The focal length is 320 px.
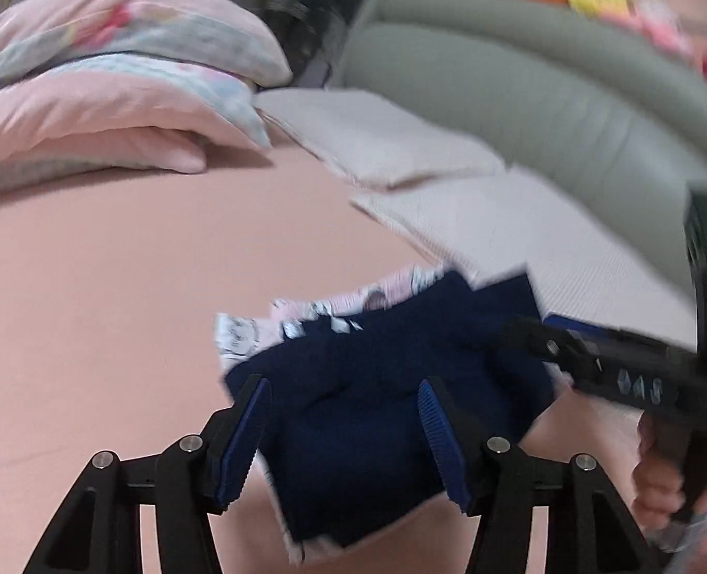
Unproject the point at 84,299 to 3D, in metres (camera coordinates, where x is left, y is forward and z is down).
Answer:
(0.232, 0.202, 0.009)

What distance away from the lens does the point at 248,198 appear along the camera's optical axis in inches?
15.03

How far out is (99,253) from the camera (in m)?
0.24

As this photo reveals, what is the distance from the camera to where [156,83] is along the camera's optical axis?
286 millimetres

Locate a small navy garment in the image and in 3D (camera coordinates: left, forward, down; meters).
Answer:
[373,399], at (-0.012, 0.172, 0.064)

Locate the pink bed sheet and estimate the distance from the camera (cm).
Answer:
(89, 306), 19.9 cm

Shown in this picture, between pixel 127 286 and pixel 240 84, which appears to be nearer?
pixel 127 286

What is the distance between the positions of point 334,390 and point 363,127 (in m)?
0.60

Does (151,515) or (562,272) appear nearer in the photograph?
(151,515)

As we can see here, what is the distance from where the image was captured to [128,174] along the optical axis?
0.36 meters

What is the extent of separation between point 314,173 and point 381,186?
0.365 feet

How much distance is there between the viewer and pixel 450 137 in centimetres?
65.3

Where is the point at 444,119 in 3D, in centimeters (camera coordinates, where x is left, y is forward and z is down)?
(-24.0, 72.2, -43.7)

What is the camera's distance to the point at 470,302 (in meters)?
0.21

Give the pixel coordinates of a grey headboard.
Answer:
[528, 63]

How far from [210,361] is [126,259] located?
5.83 inches

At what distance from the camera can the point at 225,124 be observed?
14.55 inches

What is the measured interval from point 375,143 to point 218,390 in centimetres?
51.9

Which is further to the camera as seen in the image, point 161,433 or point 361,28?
point 361,28

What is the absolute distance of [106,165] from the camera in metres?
0.33

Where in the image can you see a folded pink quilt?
(89, 100)
